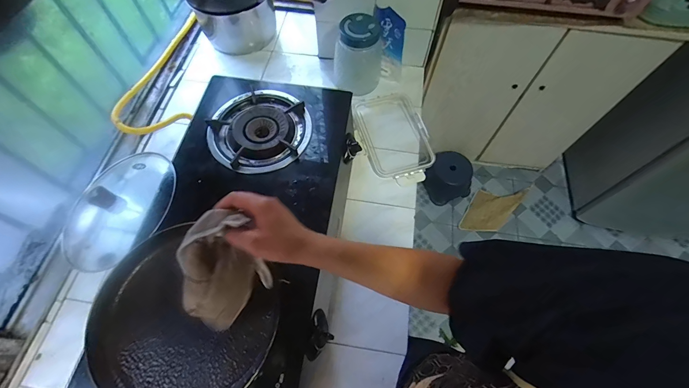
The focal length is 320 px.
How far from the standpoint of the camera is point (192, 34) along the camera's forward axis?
94.1cm

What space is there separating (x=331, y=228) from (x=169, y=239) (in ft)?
0.958

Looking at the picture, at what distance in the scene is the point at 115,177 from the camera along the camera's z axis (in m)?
0.728

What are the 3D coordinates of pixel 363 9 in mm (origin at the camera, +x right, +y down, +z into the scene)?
(45, -446, 779)

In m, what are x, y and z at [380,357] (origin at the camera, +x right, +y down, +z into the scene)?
(0.065, 0.298, 0.589)

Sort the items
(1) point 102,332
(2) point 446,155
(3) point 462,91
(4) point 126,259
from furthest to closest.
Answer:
(2) point 446,155
(3) point 462,91
(4) point 126,259
(1) point 102,332

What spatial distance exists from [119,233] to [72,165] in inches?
7.23

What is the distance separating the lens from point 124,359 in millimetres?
487

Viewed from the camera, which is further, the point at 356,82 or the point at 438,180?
the point at 438,180

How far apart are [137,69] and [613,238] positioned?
1926mm

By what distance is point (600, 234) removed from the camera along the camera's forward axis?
4.756ft

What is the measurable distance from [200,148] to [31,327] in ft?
1.484

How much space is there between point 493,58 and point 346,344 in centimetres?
98.6

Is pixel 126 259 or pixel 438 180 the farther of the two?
pixel 438 180

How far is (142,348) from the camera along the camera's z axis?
50.1cm

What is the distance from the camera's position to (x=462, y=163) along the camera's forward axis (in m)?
1.419

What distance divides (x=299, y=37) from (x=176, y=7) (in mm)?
382

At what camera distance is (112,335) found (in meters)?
0.496

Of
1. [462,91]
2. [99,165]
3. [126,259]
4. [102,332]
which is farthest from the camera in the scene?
[462,91]

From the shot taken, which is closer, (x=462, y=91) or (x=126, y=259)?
(x=126, y=259)

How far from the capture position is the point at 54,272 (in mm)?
642

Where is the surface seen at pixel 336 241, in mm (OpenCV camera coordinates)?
(-9, 57, 389)

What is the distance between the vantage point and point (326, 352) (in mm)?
584
